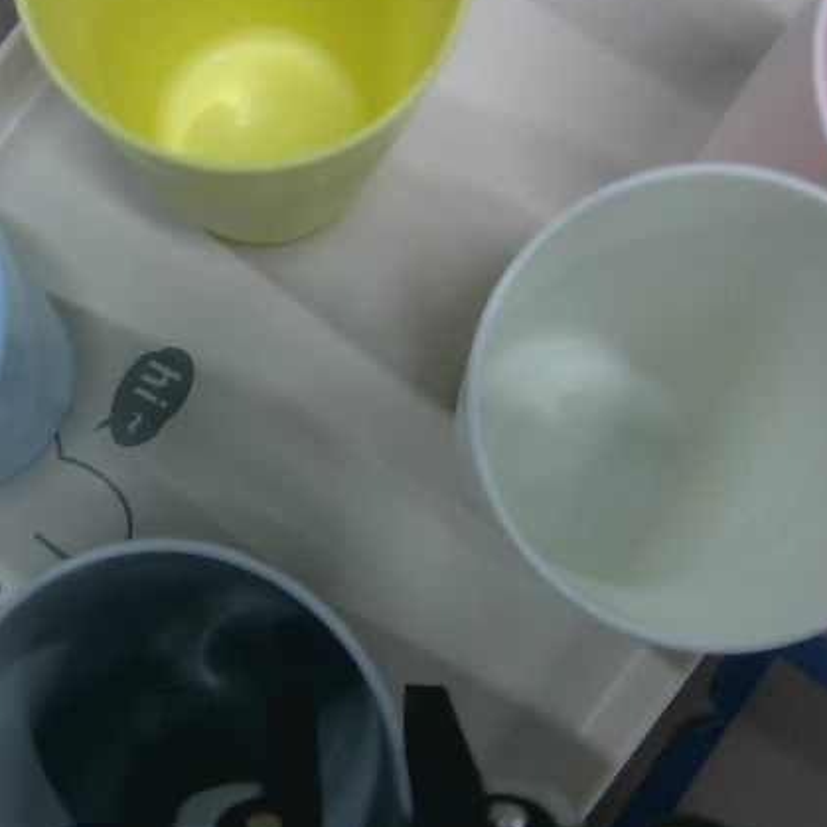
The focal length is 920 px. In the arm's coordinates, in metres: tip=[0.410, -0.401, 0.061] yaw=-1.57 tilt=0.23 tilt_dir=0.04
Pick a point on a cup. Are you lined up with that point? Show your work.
Cup: at (253, 72)
Going straight down, the gripper lands at: (358, 744)
Gap right in the image ~ -0.019 m
Gap up in the image ~ 0.149 m
Image right, in the arm's axes = (cos(yaw), sin(yaw)) = (cos(-1.57), sin(-1.57)) = (0.001, -1.000)
Image up, in the arm's axes = (-sin(yaw), cos(yaw)) = (1.000, 0.001)
Move = gap right * image right + gap up * image up = -0.019 * (0.001, -1.000) + 0.149 * (1.000, 0.001) = (0.149, 0.019) m
New position = tip + move = (0.410, -0.401) + (0.149, 0.019) = (0.559, -0.382) m
Length of the move = sqrt(0.149**2 + 0.019**2) = 0.150 m
Lined up (within 0.02 m)? 0.150 >= 0.02, so no
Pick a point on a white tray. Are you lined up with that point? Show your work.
White tray: at (604, 52)
Going straight down, the gripper lands at: (358, 744)
Gap right in the image ~ 0.069 m
Gap up in the image ~ 0.155 m
Image right, in the arm's axes = (cos(yaw), sin(yaw)) = (cos(-1.57), sin(-1.57)) = (0.001, -1.000)
Image up, in the arm's axes = (-sin(yaw), cos(yaw)) = (1.000, 0.001)
Move = gap right * image right + gap up * image up = 0.069 * (0.001, -1.000) + 0.155 * (1.000, 0.001) = (0.155, -0.069) m
New position = tip + move = (0.410, -0.401) + (0.155, -0.069) = (0.565, -0.470) m
Length of the move = sqrt(0.155**2 + (-0.069)**2) = 0.170 m
Lined up (within 0.02 m)? 0.170 >= 0.02, so no
